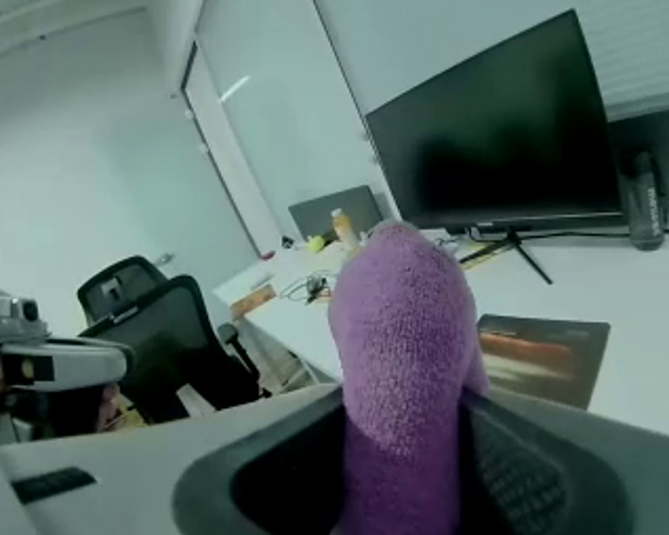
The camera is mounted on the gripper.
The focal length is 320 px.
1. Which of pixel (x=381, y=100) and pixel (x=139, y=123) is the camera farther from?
Depth comparison of pixel (x=381, y=100) and pixel (x=139, y=123): the farther is pixel (x=139, y=123).
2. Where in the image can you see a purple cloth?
(x=402, y=333)
